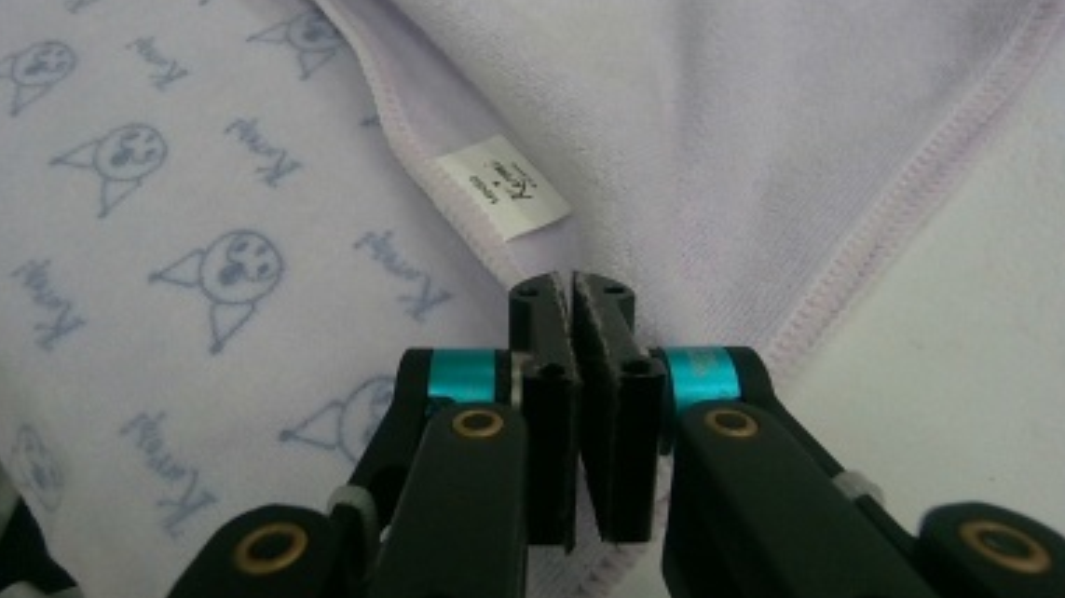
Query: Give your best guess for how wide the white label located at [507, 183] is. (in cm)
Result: 1.5 cm
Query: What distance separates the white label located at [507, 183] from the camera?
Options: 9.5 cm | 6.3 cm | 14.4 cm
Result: 14.4 cm
